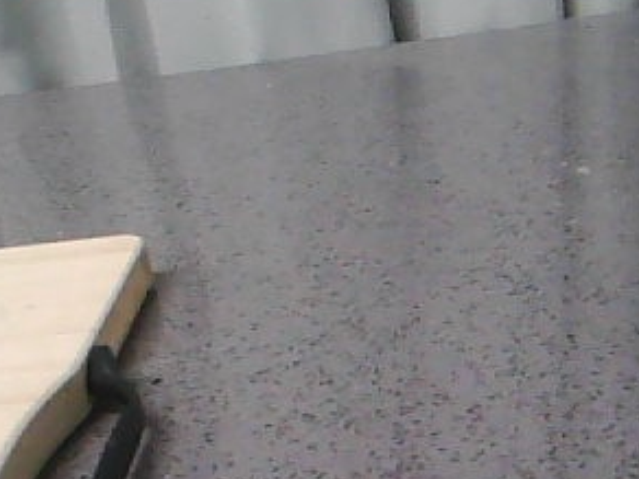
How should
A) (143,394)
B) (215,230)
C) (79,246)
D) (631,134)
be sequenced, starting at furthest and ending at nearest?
1. (631,134)
2. (215,230)
3. (79,246)
4. (143,394)

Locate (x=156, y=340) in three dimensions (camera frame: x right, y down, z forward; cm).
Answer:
(-5.4, 3.3, 35.5)

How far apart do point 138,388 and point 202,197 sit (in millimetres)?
165

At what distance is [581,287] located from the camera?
34.5cm

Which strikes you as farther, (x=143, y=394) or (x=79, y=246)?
(x=79, y=246)

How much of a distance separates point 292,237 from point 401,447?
0.157 metres

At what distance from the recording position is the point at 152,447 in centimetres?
29.5

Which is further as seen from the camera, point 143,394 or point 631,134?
point 631,134

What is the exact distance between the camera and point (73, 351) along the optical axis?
31.7 cm

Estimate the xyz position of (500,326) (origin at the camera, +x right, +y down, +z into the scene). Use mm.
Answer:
(56, 27, 328)

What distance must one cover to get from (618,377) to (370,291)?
99 millimetres

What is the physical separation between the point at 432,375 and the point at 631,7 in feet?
1.526

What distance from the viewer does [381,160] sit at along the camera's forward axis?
492 millimetres

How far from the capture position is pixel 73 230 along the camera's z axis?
0.465m

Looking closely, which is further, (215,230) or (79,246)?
(215,230)

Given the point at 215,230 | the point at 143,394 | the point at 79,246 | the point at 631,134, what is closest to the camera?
the point at 143,394

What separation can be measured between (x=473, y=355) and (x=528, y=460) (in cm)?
5.6

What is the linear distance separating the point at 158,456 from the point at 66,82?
496 millimetres

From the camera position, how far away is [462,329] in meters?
0.330

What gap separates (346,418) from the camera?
293mm

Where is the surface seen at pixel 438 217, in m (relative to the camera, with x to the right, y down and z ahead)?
(0.047, -0.008, 0.418)

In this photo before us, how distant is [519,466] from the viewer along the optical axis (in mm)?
261

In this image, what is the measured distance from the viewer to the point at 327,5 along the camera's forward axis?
699mm
